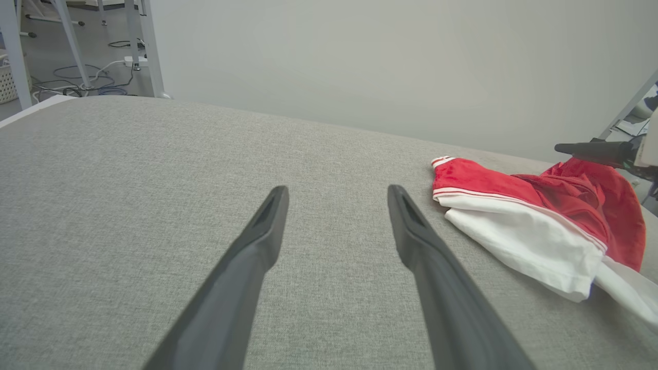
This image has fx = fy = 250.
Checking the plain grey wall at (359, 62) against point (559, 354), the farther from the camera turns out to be the plain grey wall at (359, 62).
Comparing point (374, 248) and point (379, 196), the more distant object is point (379, 196).
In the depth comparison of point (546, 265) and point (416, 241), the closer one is point (416, 241).
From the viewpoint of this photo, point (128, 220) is 19.8 centimetres away.
